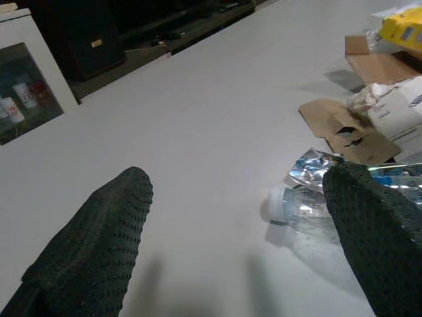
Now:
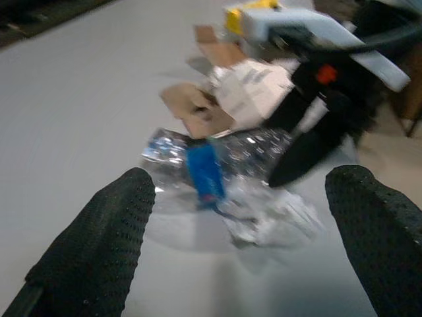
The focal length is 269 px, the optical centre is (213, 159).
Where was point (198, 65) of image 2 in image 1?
[340, 80]
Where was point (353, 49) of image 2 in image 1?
out of view
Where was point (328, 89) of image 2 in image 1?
out of view
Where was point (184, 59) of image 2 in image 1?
[324, 73]
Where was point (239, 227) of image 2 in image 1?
hidden
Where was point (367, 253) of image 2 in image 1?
on the gripper
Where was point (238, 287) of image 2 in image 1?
out of view
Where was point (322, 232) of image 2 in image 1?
out of view
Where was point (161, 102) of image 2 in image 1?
[301, 117]
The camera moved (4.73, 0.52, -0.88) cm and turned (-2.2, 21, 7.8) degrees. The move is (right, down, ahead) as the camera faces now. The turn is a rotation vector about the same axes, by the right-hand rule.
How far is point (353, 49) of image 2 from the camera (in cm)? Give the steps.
Match in image 1: out of view, so can't triangulate
Depth by eye ≈ 14.0 cm
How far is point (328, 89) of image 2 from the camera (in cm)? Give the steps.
Match in image 1: out of view, so can't triangulate
Depth by eye ≈ 19.1 cm
